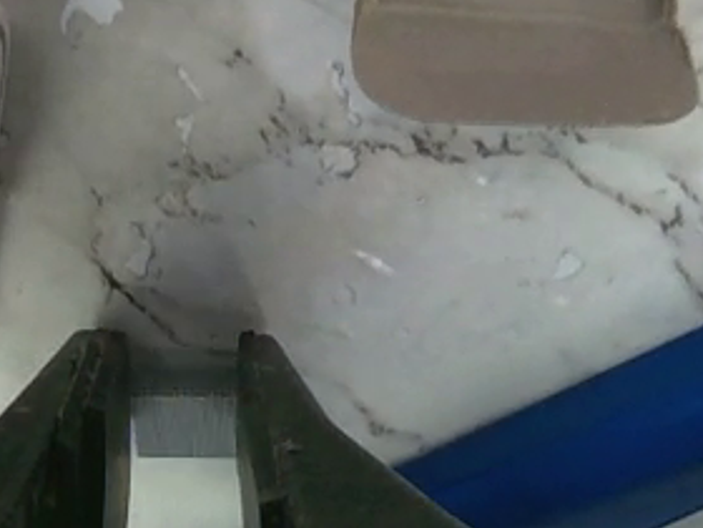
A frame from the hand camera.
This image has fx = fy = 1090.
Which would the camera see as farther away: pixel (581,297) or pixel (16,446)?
pixel (581,297)

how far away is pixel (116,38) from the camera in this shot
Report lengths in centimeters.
about 12.4 cm

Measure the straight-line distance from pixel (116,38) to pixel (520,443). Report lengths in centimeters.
about 7.8 cm

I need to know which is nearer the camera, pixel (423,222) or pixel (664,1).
pixel (664,1)

